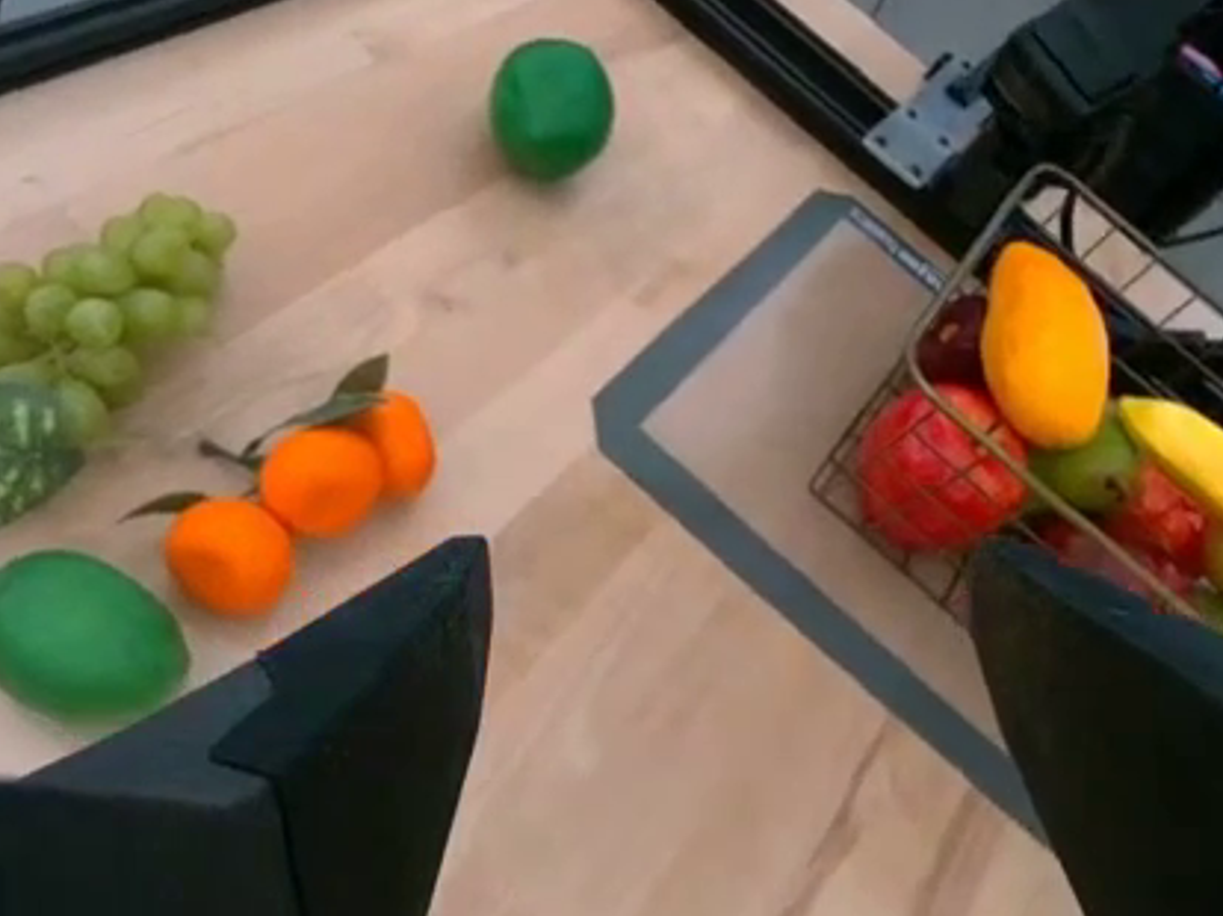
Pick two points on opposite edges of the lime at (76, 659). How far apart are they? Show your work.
Real size: about 5.2 cm
Edges: (76, 554), (76, 722)
Size in the image = 722 - 554 = 168 px
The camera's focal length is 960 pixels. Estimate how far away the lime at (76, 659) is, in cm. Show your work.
Depth = focal length * real size / size in the image = 960 * 5.2 / 168 = 29.7 cm
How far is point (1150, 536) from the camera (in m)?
0.482
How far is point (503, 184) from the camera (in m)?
0.520
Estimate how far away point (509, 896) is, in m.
0.341
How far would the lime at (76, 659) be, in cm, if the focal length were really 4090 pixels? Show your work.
Depth = focal length * real size / size in the image = 4090 * 5.2 / 168 = 126.6 cm
